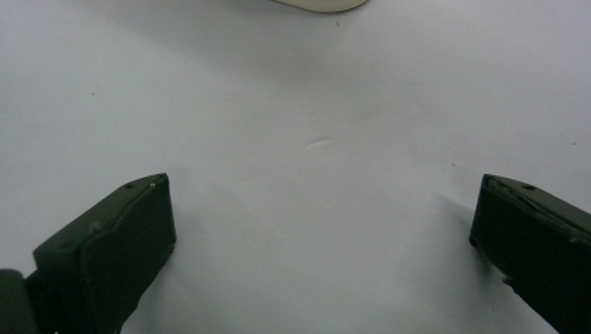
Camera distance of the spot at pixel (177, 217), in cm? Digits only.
10.0
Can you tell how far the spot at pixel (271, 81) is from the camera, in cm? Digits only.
12.4
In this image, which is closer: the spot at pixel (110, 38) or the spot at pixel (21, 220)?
spot at pixel (21, 220)
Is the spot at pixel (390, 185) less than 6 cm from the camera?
Nope.
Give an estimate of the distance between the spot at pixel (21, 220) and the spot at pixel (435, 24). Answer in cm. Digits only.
18.0
